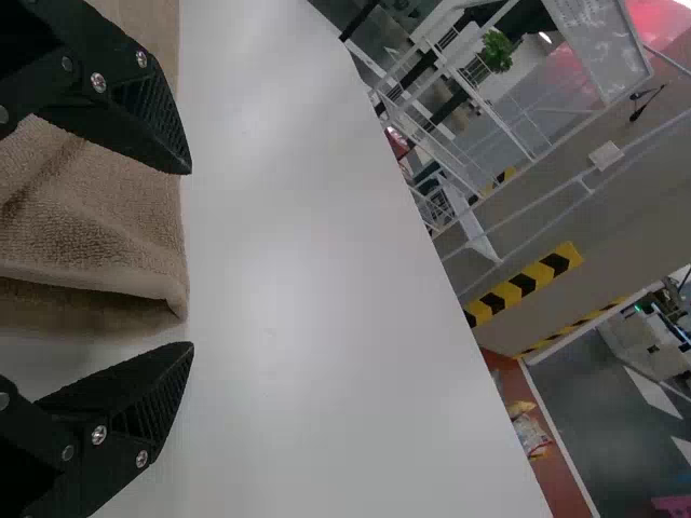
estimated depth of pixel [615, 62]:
1.58 meters
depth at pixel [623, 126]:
2.06 meters
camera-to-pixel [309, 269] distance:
0.35 meters
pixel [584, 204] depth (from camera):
2.08 meters
